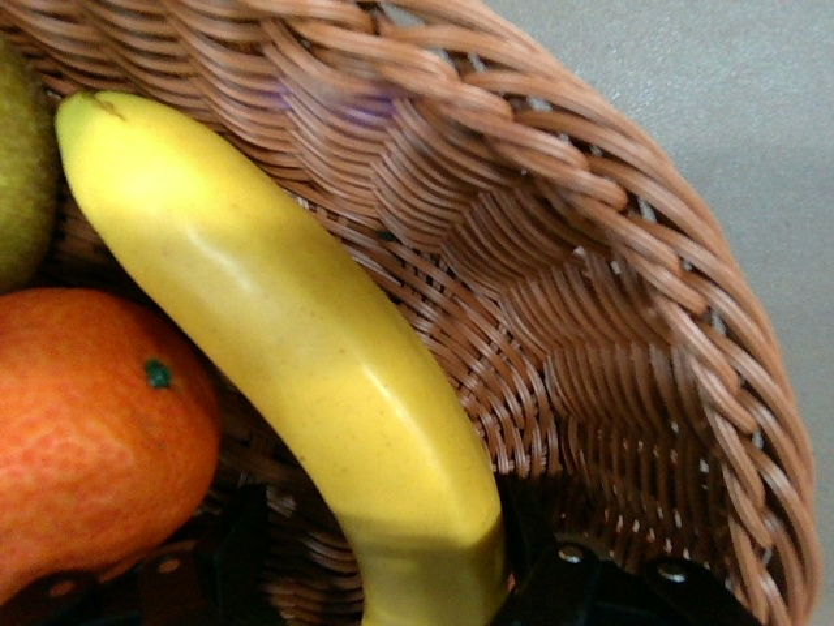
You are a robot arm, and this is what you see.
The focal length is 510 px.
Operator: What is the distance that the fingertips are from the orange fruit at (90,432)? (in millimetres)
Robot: Something like 92 mm.
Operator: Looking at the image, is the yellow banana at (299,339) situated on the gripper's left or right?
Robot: Left for the yellow banana at (299,339).
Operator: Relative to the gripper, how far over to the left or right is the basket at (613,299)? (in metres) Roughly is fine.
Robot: Looks like 0.05 m to the right.
